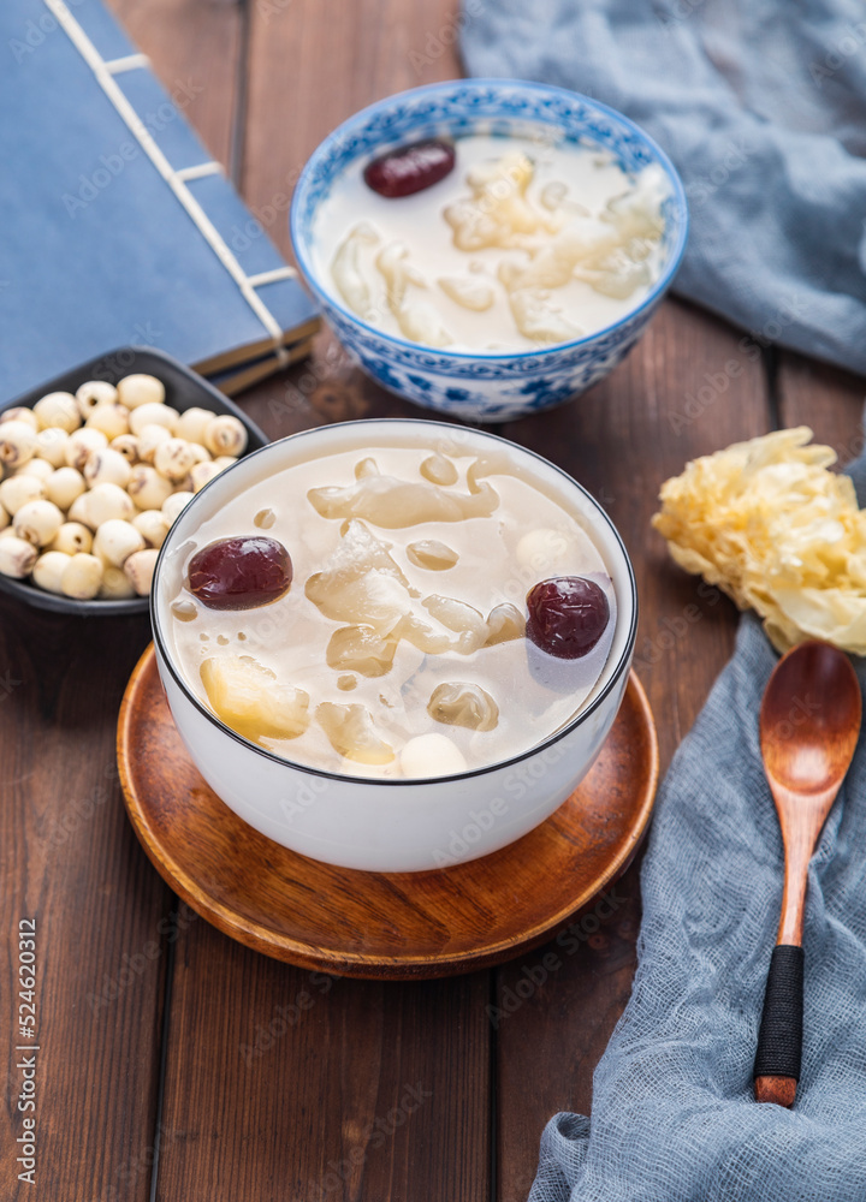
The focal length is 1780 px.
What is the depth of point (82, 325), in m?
0.572
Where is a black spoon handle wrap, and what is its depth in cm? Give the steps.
Position in the image: (782, 1016)
Opposite edges: (776, 1076), (788, 944)
Apparent size = √((788 - 776)² + (1076 - 944)²) = 133 px
Physical size ≈ 3.2 cm
Depth = focal length · physical size / apparent size = 1780 · 3.2 / 133 = 42.8 cm
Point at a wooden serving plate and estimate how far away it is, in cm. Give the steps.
Position in the image: (381, 903)
Opposite edges: (143, 845), (623, 870)
Apparent size = √((623 - 143)² + (870 - 845)²) = 481 px
Physical size ≈ 11.9 cm
Depth = focal length · physical size / apparent size = 1780 · 11.9 / 481 = 44.0 cm
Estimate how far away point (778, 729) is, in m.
0.480
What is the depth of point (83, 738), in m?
0.486
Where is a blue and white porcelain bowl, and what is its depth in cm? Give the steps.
Position in the image: (460, 368)
Opposite edges: (467, 79), (503, 418)
Apparent size = √((503 - 467)² + (418 - 79)²) = 341 px
Physical size ≈ 10.5 cm
Depth = focal length · physical size / apparent size = 1780 · 10.5 / 341 = 54.8 cm
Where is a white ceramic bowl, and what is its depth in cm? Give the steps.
Position in the image: (392, 802)
Opposite edges: (161, 557), (551, 809)
Apparent size = √((551 - 161)² + (809 - 557)²) = 464 px
Physical size ≈ 10.6 cm
Depth = focal length · physical size / apparent size = 1780 · 10.6 / 464 = 40.7 cm
